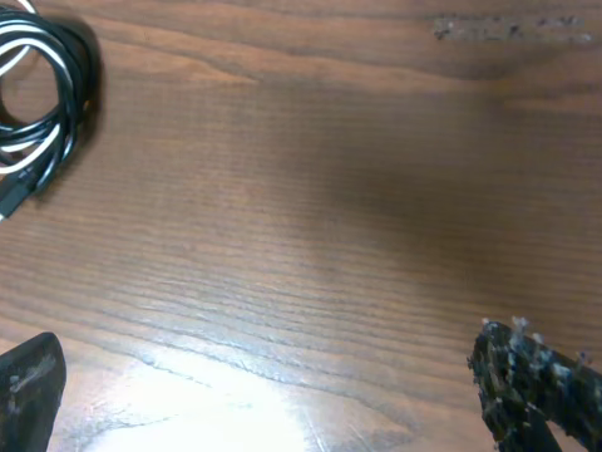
[INFO] pixel (x=339, y=173) distance to camera: 0.231 metres
[INFO] camera-to-pixel (x=1, y=290) distance: 0.231 metres
[INFO] distance from camera to pixel (x=480, y=358): 0.091 metres
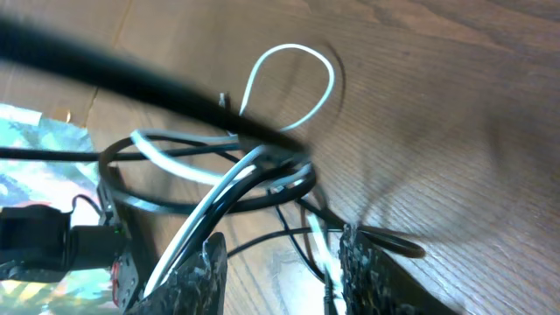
[INFO] pixel (x=266, y=294) distance to camera: 0.255 metres
[INFO] camera-to-pixel (x=215, y=79) distance: 0.381 metres
[INFO] distance from camera to pixel (x=159, y=220): 0.414 metres
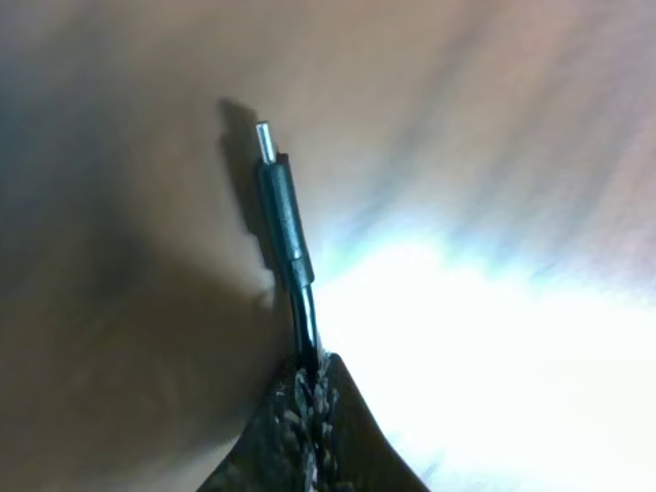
[INFO] pixel (x=336, y=397) distance to camera: 0.077 metres
[INFO] camera-to-pixel (x=153, y=466) distance: 0.091 metres
[INFO] distance from camera to pixel (x=567, y=185): 0.110 metres
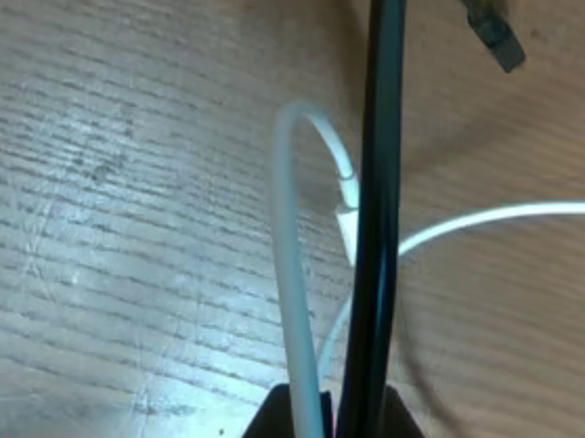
[INFO] pixel (x=229, y=168) distance to camera: 0.200 metres
[INFO] camera-to-pixel (x=97, y=135) distance: 0.194 metres
[INFO] distance from camera to pixel (x=105, y=204): 0.202 metres
